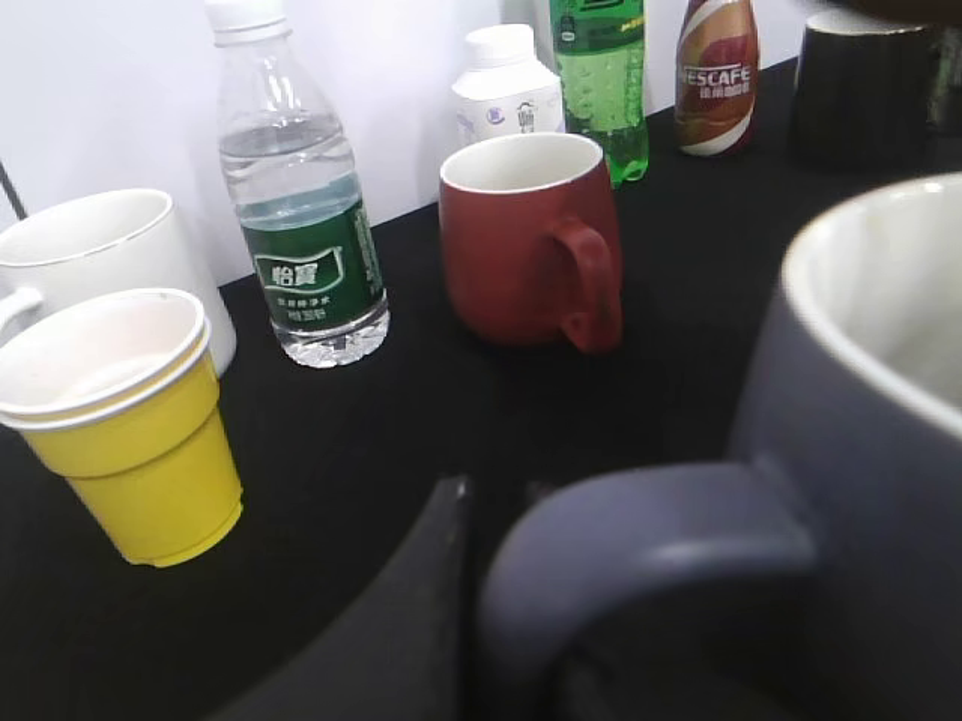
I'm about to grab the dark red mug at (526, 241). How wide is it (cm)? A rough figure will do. 8 cm
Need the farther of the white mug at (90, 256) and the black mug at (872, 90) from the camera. the black mug
